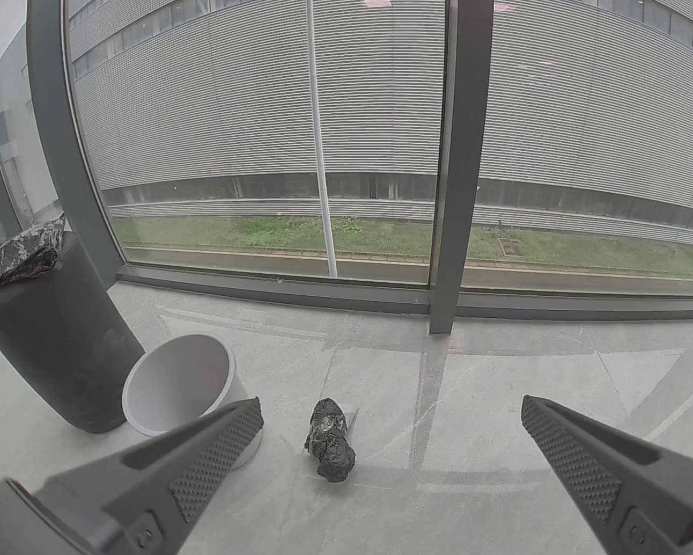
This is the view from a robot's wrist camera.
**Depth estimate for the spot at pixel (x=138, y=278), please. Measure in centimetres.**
The camera is 113.3 centimetres from the spot at pixel (x=138, y=278).

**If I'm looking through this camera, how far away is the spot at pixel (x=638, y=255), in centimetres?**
61.9 centimetres, roughly.

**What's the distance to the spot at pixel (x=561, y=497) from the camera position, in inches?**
Close to 14.6 inches.

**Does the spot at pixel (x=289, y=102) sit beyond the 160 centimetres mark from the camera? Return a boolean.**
False

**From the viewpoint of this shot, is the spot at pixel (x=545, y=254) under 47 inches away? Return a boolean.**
True

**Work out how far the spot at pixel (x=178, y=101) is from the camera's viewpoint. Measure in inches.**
27.9 inches or so.

